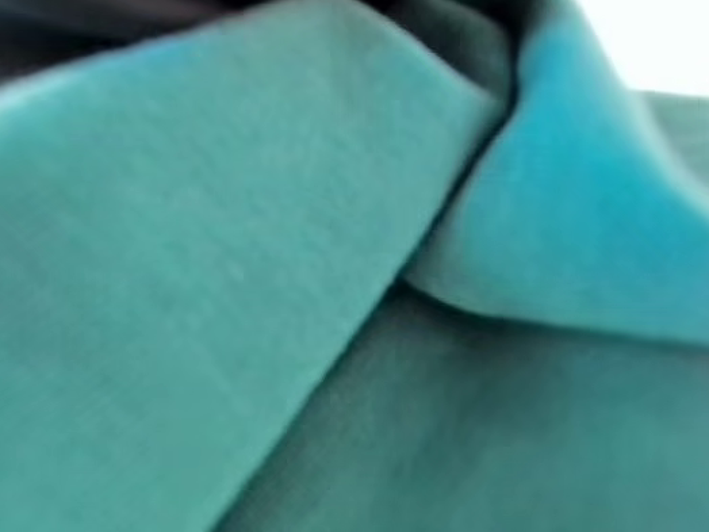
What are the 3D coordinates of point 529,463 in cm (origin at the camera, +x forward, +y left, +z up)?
(6.5, -2.5, -2.9)

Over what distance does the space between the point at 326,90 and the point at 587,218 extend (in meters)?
0.049

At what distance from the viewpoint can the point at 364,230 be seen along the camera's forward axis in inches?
2.93

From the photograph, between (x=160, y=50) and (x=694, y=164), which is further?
(x=694, y=164)

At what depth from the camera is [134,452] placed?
0.052 meters

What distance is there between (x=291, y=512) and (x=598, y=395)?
0.164 feet

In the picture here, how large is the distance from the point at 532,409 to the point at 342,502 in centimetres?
3.3

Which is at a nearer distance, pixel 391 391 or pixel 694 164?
pixel 391 391

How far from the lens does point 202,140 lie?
6.2 cm

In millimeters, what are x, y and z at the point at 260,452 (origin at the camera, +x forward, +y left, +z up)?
(60, 14, -27)

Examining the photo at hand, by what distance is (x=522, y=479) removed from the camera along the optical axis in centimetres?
6.3

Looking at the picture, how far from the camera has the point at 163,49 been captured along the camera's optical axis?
61 mm

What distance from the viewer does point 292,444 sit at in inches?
2.50

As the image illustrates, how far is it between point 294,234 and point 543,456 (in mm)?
50

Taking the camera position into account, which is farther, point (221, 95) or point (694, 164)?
point (694, 164)

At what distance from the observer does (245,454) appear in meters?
0.059

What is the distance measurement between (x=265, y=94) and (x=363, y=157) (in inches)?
0.77

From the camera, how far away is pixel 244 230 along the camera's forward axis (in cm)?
6.5

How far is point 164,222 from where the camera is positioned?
0.196ft

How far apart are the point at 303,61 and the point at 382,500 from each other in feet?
0.228

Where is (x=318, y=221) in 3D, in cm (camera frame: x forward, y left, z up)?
(7.1, 0.6, 0.7)
